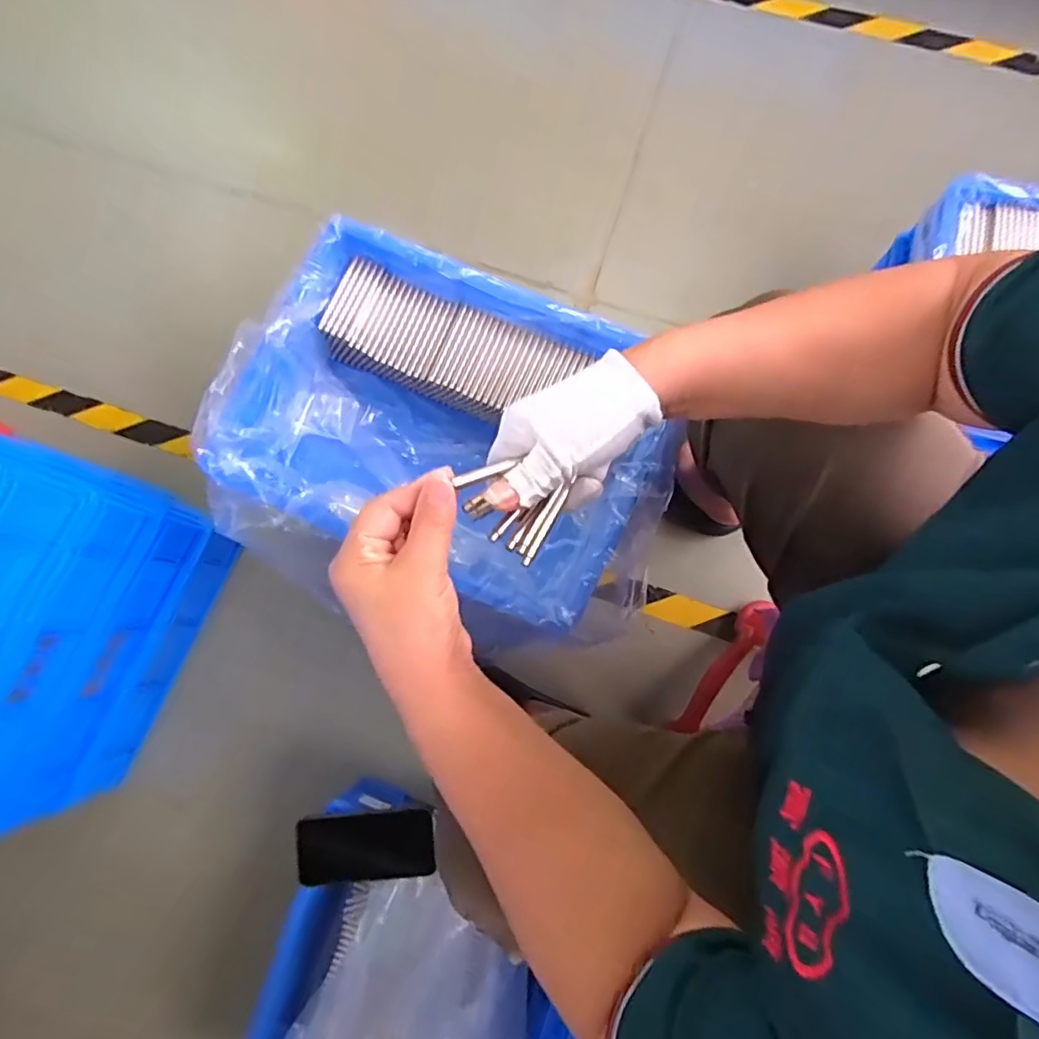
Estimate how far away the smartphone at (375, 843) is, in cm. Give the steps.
Edges: (296, 853), (434, 841)
Real size across the view ≈ 16.4 cm
Apparent size = sqrt((434 - 296)^2 + (853 - 841)^2) = 139 px
Focal length ≈ 580 px
Depth = focal length * real size / apparent size = 580 * 16.4 / 139 = 68.4 cm
